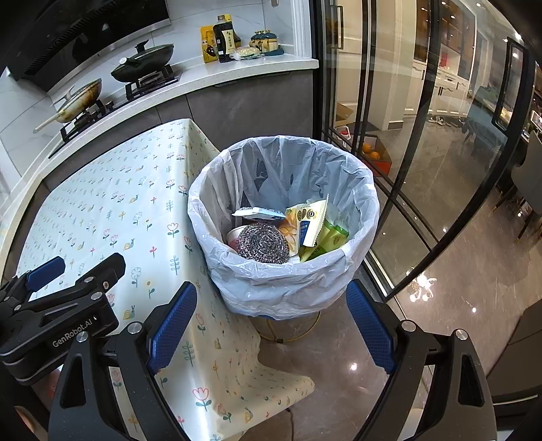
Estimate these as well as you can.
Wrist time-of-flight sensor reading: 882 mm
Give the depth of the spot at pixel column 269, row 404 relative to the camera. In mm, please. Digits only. 207
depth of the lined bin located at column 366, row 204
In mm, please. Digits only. 255
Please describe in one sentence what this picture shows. A two-jawed black gripper is positioned in front of a bin lined with a translucent bag and holding some refuse, beside a surface draped with a floral-patterned cloth.
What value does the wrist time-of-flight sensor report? 882 mm
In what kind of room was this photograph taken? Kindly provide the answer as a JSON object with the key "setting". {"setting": "kitchen"}
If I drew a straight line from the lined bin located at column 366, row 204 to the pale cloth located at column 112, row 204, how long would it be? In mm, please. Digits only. 414
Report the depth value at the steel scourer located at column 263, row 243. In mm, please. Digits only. 324
